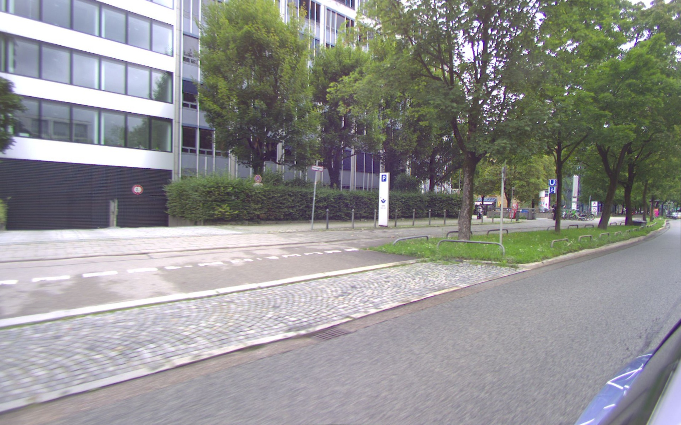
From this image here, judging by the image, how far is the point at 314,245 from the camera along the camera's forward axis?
35.1ft

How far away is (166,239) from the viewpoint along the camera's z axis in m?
10.5

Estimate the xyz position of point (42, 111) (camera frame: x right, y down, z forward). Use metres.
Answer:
(-16.66, -5.30, 19.96)

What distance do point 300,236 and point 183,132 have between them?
2034cm

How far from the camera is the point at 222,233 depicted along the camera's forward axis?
41.5ft

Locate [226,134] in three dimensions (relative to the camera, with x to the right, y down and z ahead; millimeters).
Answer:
(-6287, -4076, 20181)

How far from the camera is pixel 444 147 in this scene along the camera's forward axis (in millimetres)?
34997

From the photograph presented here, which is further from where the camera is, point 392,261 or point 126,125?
point 126,125

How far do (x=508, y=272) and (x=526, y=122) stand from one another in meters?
4.83

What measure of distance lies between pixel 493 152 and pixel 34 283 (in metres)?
11.9

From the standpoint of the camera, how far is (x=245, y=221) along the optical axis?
61.3 feet

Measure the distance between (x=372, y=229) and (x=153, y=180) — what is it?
52.8 feet

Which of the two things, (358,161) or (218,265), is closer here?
(218,265)

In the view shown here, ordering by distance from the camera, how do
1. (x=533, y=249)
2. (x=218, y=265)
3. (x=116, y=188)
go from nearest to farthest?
1. (x=218, y=265)
2. (x=533, y=249)
3. (x=116, y=188)

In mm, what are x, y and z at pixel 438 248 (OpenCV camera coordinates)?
(3001, 1139, 10279)

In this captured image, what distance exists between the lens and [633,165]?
28302mm

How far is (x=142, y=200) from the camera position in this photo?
23267 millimetres

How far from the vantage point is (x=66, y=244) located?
29.6 ft

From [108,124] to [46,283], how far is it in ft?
82.3

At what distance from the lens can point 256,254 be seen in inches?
352

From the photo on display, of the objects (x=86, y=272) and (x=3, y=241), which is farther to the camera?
(x=3, y=241)

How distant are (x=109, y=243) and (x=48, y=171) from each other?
603 inches

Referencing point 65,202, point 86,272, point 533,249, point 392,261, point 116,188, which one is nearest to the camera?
point 86,272
